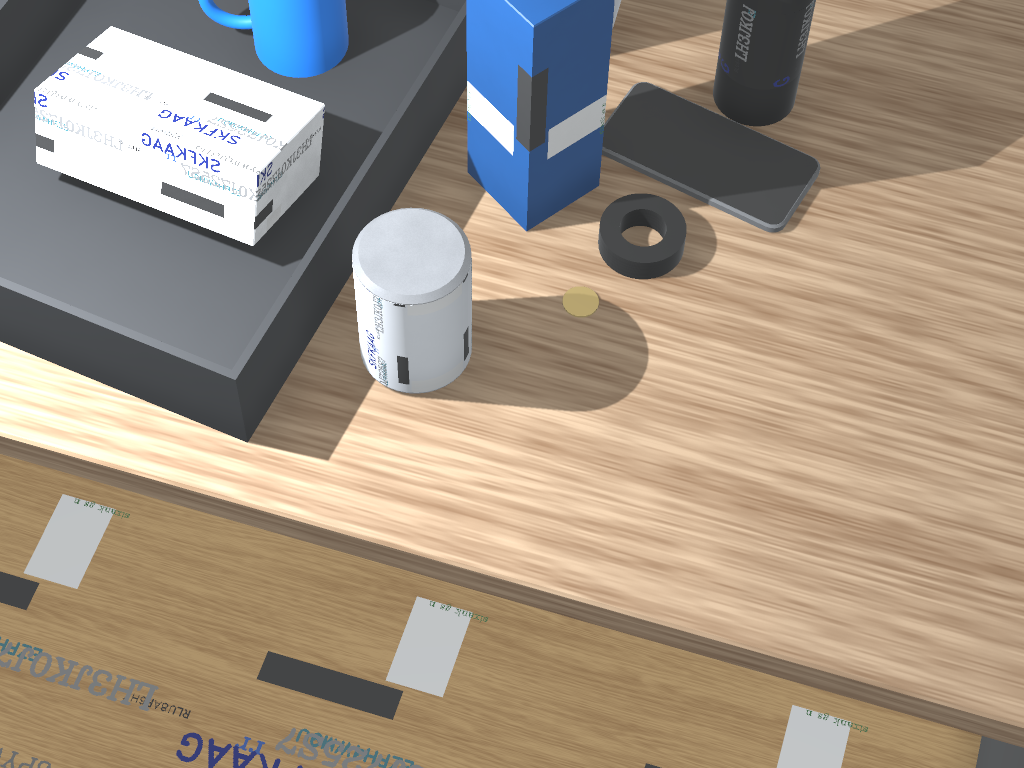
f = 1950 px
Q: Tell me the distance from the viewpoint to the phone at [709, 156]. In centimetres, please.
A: about 138 centimetres
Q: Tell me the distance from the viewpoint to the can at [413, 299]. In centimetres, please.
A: about 119 centimetres
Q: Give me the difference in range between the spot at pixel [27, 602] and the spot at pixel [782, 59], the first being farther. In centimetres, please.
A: about 60 centimetres
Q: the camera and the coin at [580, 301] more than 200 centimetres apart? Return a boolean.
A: false
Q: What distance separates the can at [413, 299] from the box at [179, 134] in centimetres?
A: about 22 centimetres
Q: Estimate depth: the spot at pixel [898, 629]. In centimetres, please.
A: about 119 centimetres
